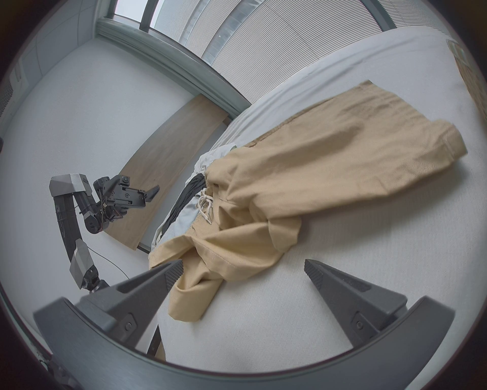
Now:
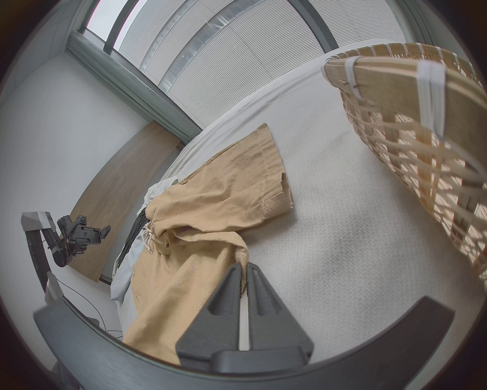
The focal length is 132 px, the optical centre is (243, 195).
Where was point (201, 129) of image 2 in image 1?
[250, 103]
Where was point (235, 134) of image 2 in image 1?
[319, 93]
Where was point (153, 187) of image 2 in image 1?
[206, 155]
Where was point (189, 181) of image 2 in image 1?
[259, 143]
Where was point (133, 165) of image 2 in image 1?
[180, 137]
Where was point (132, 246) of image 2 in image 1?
[179, 215]
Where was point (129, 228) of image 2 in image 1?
[175, 197]
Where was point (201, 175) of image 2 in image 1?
[283, 133]
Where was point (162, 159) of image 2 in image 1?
[209, 132]
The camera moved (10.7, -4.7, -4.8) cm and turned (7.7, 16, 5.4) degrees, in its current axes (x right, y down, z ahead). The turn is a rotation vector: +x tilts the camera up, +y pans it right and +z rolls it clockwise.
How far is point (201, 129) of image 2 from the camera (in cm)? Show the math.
Match in image 1: (250, 103)
Lens distortion: too large to triangulate
Depth by eye ≈ 127.1 cm
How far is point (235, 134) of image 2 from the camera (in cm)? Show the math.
Match in image 1: (319, 93)
Lens distortion: too large to triangulate
Depth by eye ≈ 35.9 cm
